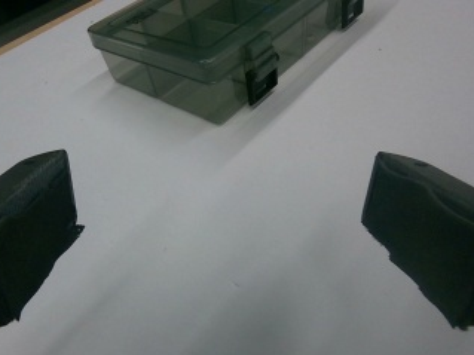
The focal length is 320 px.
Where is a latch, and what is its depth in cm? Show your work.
Position in the image: (262, 57)
Edge pixels: (262, 33), (262, 97)
Size in the image = 97 - 33 = 64 px
True size: about 4.0 cm
Depth = focal length * true size / size in the image = 320 * 4.0 / 64 = 20.0 cm
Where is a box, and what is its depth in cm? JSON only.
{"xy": [201, 52], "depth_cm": 18.4}
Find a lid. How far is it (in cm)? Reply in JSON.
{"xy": [150, 31], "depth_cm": 23.4}
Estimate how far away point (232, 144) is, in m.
0.196
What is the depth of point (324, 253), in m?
0.137
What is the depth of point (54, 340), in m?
0.134
